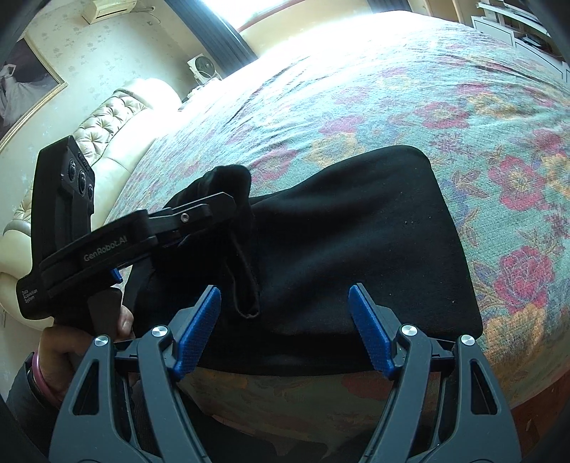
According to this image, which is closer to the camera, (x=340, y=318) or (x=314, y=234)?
(x=340, y=318)

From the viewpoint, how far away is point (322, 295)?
0.154 meters

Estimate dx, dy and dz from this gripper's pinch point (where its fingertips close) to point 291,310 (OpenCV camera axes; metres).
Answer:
(0.003, 0.024, 0.030)

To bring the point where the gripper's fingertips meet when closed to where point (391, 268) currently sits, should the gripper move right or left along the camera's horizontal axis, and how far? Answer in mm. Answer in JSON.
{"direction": "right", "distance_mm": 72}

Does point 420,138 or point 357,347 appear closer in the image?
point 357,347

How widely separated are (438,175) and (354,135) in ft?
0.430

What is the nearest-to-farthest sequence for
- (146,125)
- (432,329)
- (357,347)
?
1. (432,329)
2. (357,347)
3. (146,125)

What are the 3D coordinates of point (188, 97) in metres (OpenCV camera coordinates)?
(-0.939, -1.272, 1.648)

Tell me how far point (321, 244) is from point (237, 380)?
6.04 inches

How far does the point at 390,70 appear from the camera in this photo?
323 millimetres

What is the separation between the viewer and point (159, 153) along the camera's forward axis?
3.002ft

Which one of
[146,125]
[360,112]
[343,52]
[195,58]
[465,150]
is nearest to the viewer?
[465,150]

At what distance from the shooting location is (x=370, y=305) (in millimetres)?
91

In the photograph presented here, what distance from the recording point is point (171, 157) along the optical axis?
72.6cm

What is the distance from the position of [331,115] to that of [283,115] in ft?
0.416

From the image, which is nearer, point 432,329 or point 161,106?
point 432,329

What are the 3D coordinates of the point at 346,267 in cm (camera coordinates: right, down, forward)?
(4.4, 2.7, 15.5)

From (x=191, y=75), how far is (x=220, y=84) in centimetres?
154.0

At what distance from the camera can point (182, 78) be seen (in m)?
1.962

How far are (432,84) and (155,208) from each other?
0.696 m

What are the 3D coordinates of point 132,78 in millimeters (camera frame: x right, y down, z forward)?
(-1536, -1521, 1356)

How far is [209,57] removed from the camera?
6.875 ft

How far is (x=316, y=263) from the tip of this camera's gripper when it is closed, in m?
0.046

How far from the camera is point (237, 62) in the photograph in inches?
86.28

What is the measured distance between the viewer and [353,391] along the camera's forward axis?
0.404 feet

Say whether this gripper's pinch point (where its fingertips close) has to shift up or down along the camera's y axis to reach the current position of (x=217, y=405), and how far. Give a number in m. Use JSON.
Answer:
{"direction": "down", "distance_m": 0.148}

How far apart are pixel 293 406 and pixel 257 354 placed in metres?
0.058
